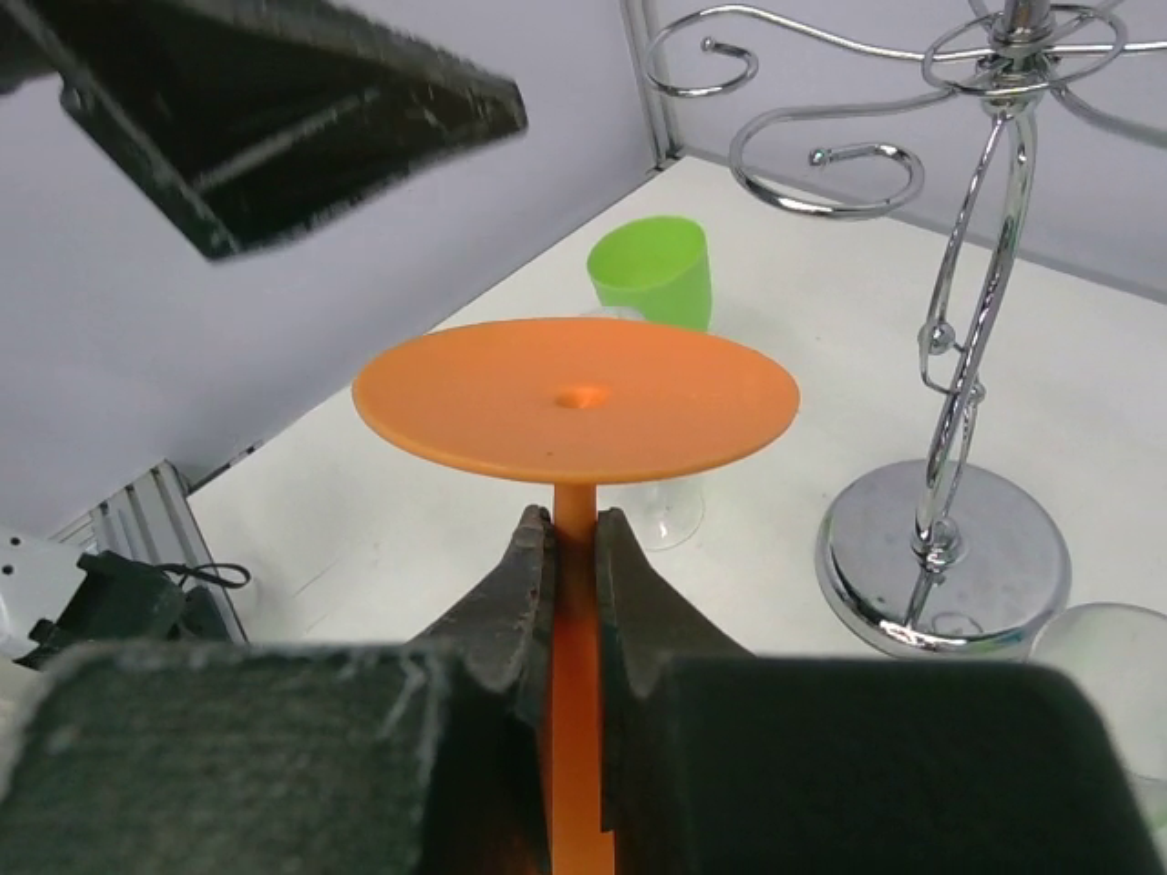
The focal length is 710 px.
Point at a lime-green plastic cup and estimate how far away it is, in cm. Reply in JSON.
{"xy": [650, 265], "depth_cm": 53.2}
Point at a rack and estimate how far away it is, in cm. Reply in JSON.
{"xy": [970, 582], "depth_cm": 42.4}
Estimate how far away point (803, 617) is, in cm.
45.8
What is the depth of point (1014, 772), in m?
0.03
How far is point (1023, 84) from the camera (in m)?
0.22
